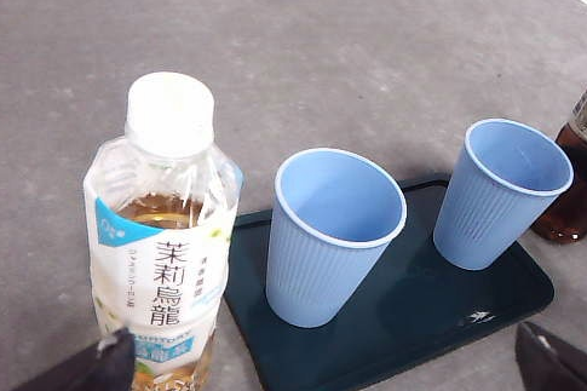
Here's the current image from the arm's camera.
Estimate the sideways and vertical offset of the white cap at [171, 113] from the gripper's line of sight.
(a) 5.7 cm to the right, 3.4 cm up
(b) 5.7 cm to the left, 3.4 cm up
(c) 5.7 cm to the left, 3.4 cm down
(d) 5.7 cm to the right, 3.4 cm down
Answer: (b) 5.7 cm to the left, 3.4 cm up
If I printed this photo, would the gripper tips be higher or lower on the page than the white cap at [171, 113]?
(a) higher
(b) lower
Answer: (b) lower
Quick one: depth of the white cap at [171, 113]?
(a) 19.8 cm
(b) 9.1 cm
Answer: (a) 19.8 cm
